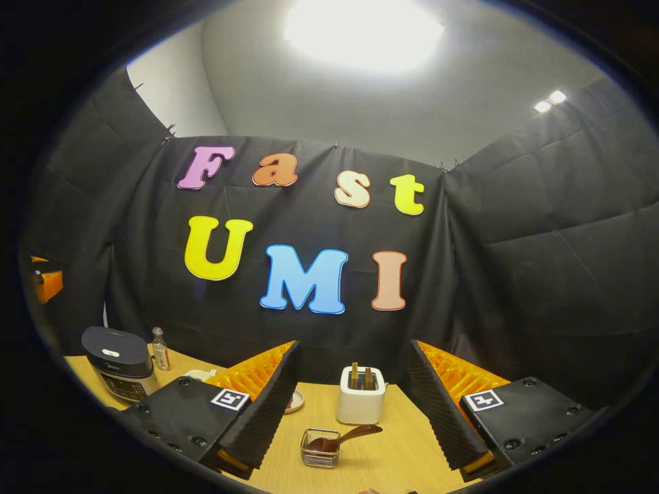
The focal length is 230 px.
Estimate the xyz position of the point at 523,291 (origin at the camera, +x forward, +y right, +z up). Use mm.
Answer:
(539, 677, -182)

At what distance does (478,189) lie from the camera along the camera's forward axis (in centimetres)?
94.2

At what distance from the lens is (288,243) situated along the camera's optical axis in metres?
1.00

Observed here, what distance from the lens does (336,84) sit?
2074mm

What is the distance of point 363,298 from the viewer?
956mm

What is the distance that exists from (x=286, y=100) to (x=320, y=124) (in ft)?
2.28

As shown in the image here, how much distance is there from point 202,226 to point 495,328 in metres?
1.40

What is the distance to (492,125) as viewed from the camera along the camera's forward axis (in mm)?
1834

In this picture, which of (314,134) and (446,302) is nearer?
(446,302)

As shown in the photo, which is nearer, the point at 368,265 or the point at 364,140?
the point at 368,265

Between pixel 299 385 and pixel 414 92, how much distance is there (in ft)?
10.36

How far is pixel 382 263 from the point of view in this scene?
1.02 meters

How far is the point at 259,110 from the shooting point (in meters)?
2.67

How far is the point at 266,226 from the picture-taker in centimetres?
101.9

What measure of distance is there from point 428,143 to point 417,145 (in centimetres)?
17.0

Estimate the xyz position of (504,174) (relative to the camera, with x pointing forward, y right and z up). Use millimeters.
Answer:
(783, 849, 423)

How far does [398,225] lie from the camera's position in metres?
1.11

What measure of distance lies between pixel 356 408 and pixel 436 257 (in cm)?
88.4

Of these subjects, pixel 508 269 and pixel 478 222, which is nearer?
pixel 508 269

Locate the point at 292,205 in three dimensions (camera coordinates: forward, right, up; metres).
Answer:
(1.077, -0.187, 0.234)

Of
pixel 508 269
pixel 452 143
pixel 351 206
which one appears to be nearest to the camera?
pixel 508 269

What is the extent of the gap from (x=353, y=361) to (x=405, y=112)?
302.5 centimetres

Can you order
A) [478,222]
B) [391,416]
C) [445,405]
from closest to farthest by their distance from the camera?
[445,405] → [391,416] → [478,222]
